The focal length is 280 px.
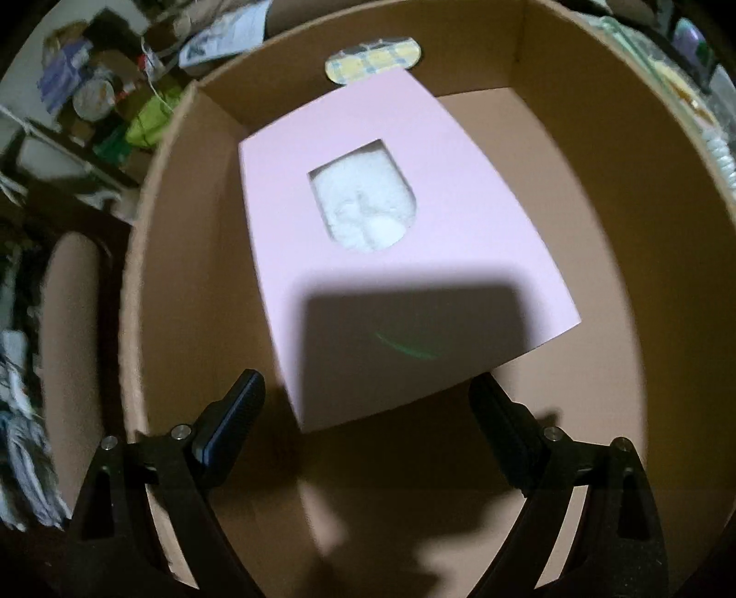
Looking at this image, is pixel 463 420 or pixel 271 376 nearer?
pixel 463 420

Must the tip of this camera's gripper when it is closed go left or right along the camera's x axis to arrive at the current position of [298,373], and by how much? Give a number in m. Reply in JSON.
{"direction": "left", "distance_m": 0.028}

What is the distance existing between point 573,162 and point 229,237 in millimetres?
214

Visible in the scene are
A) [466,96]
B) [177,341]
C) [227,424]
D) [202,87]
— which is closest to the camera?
[227,424]

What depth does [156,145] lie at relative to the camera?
2.428 feet

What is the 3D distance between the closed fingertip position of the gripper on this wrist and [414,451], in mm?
59

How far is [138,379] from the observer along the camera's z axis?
82 millimetres

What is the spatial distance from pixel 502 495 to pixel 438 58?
270 mm

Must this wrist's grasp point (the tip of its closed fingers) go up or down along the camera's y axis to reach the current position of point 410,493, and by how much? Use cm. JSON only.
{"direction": "down", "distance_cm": 8.0}

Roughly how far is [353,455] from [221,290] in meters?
0.119

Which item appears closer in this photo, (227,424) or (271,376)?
(227,424)

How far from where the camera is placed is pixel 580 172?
0.402ft

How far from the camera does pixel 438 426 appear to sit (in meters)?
0.140

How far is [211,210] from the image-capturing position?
0.454 feet

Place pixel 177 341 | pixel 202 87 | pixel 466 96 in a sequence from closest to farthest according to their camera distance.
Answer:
pixel 177 341, pixel 202 87, pixel 466 96

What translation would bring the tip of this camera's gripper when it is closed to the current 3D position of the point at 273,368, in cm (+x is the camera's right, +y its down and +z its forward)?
(-5.6, 0.9, 3.2)

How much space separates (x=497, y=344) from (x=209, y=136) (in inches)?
7.61

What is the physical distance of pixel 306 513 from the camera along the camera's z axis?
0.471 ft

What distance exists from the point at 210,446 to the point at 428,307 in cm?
8.8

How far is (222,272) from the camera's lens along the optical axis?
0.463ft

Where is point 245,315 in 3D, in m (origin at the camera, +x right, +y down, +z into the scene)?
(-0.068, 0.011, 0.152)

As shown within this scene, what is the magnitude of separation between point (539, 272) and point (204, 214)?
16.3 centimetres

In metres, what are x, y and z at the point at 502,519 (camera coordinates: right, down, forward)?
(0.081, 0.133, 0.115)

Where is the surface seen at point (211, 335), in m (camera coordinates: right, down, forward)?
(-0.076, 0.019, 0.125)

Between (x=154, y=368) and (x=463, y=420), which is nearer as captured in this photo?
(x=154, y=368)

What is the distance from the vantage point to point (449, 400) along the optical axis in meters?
0.141

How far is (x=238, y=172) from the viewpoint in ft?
0.535
